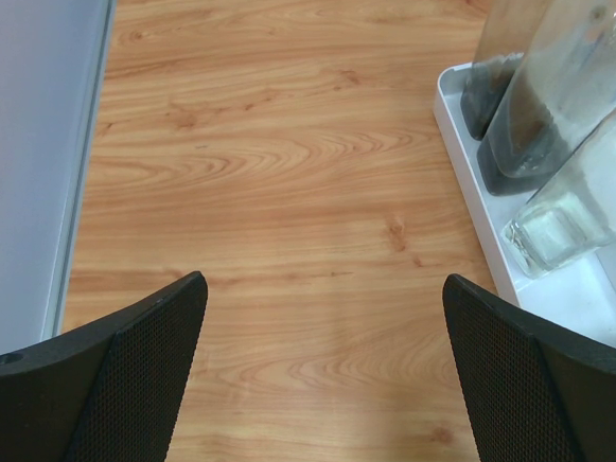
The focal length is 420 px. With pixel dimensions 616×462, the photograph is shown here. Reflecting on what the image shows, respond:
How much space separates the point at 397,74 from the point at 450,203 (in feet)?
0.502

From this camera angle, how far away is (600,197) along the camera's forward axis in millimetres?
214

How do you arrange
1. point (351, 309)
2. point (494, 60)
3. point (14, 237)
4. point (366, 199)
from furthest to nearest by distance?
1. point (14, 237)
2. point (366, 199)
3. point (351, 309)
4. point (494, 60)

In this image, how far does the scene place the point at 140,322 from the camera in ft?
0.329

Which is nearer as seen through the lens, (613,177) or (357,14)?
(613,177)

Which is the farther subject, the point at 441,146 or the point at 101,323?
the point at 441,146

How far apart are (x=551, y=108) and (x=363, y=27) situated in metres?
0.268

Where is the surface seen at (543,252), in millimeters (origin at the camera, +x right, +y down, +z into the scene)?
(182, 17, 309)

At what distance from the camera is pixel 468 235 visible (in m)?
0.366

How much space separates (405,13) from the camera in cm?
45.0

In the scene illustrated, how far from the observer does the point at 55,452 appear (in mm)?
70

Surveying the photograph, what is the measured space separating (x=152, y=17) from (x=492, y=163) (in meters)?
0.433

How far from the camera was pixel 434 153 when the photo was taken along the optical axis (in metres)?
0.395

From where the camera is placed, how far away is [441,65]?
1.388ft

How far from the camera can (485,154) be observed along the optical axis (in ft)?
1.156

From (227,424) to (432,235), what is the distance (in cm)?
24.1

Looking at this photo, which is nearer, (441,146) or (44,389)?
(44,389)

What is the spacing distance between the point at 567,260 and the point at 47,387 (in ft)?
1.023

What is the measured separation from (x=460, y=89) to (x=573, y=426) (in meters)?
0.374

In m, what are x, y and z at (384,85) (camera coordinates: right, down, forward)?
(0.080, -0.152, 0.427)

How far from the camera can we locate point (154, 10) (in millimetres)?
509

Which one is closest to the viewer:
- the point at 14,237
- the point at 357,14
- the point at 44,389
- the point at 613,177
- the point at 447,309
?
the point at 44,389

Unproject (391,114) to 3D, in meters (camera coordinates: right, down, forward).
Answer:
(0.085, -0.118, 0.415)
